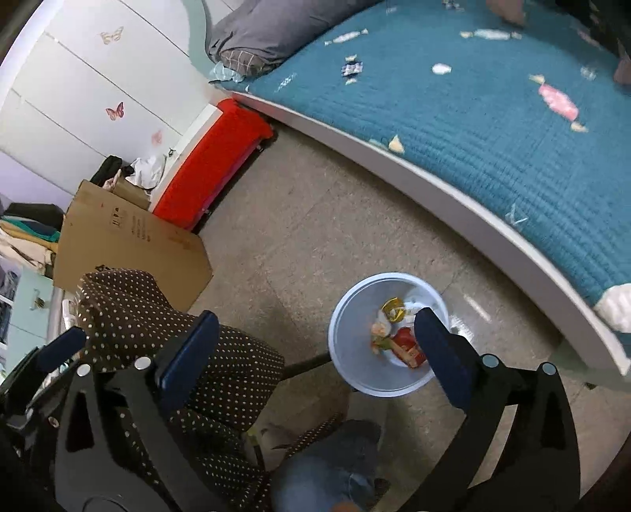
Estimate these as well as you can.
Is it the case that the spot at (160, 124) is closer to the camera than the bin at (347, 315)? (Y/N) N
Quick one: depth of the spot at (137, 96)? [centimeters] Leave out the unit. 95.0
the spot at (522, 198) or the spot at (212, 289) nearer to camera spot at (522, 198)
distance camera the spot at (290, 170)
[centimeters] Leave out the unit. 116.5
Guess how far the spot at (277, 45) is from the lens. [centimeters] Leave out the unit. 69.1
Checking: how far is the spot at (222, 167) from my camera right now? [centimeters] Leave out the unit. 124.5
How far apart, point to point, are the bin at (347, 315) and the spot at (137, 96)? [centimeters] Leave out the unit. 159.8
